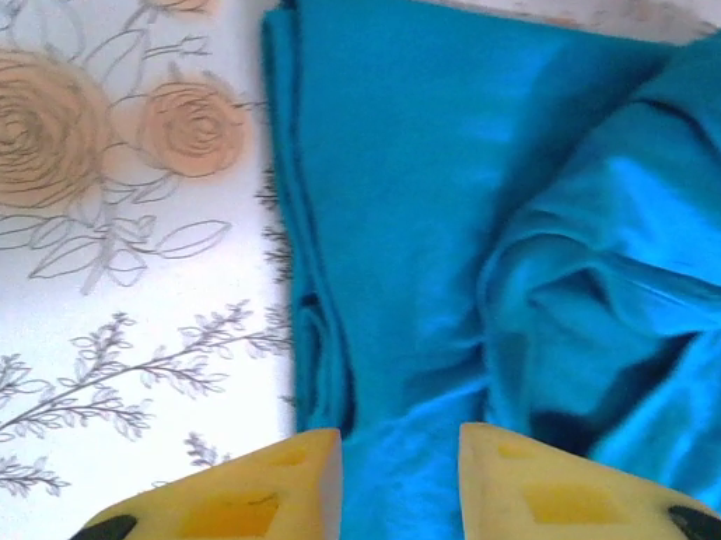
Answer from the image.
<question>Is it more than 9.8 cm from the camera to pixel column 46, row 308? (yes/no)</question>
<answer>Yes</answer>
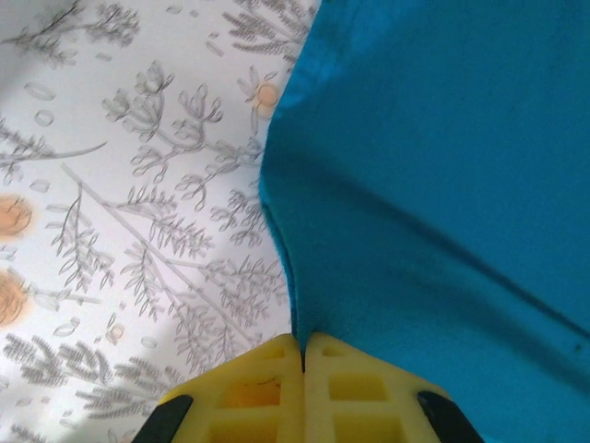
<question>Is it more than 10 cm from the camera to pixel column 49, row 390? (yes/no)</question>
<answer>Yes</answer>
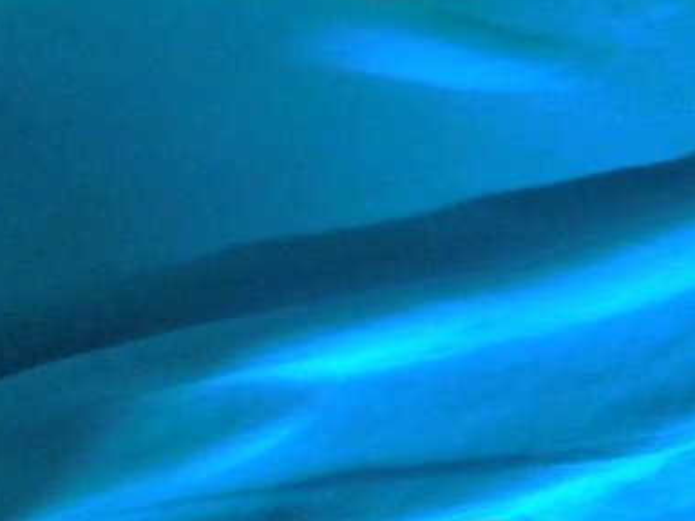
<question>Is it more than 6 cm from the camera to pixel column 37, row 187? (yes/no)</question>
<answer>Yes</answer>
